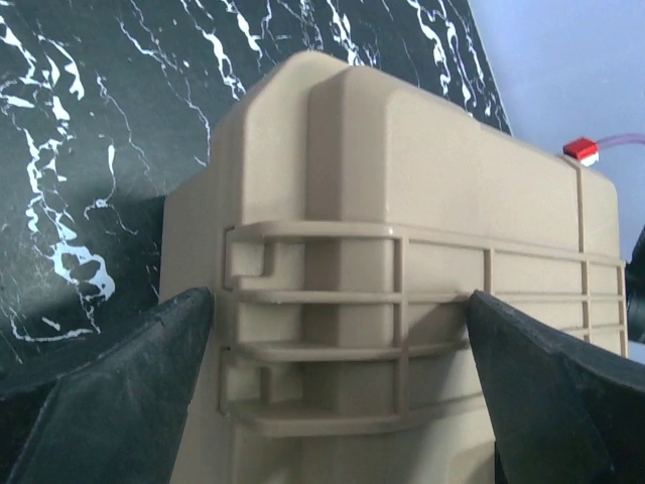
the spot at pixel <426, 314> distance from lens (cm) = 14
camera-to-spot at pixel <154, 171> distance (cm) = 30
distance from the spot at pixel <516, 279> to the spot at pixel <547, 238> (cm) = 3
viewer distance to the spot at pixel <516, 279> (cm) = 17
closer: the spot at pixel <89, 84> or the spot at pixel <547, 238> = spot at pixel <547, 238>
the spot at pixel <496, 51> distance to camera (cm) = 62
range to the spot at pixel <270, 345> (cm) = 14
